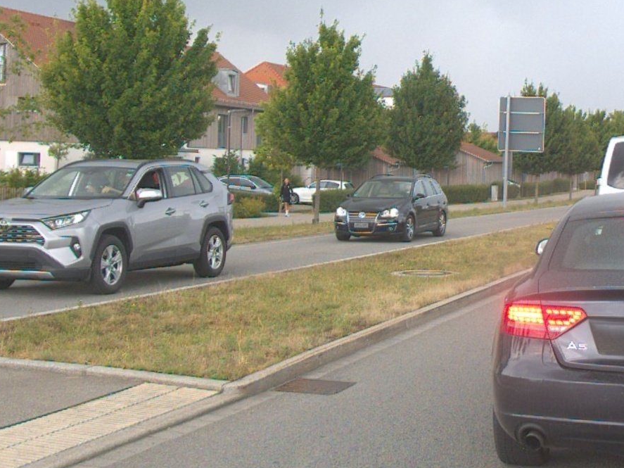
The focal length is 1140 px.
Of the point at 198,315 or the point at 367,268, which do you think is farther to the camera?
the point at 367,268

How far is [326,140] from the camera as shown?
3928cm

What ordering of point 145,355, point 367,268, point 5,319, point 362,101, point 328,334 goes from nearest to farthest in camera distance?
point 145,355, point 328,334, point 5,319, point 367,268, point 362,101

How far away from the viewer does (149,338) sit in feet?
33.0

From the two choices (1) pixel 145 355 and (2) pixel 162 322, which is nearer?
(1) pixel 145 355

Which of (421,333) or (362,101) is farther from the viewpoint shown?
(362,101)

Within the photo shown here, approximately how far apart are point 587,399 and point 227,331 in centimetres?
600

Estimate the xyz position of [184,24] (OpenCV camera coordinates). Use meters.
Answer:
(-3.15, -4.94, 28.22)

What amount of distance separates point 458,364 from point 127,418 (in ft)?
10.0

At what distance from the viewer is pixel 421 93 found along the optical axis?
50589mm

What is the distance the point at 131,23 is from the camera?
2831 cm

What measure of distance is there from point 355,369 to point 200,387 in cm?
147

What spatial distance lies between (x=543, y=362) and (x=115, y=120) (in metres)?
23.6

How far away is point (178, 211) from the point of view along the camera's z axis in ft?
51.8

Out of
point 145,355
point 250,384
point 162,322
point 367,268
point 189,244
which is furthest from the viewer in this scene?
point 367,268

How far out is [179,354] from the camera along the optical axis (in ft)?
29.8

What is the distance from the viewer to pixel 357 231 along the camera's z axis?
83.6 ft

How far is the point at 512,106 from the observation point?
60.8 meters

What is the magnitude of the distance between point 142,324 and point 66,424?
13.3ft

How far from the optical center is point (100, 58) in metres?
28.5

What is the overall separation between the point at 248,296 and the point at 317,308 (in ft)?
4.13

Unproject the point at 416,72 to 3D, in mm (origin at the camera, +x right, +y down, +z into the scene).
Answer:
(4719, -7004, 51250)

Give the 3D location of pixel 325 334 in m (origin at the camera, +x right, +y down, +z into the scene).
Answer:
(0.12, 0.85, 10.17)
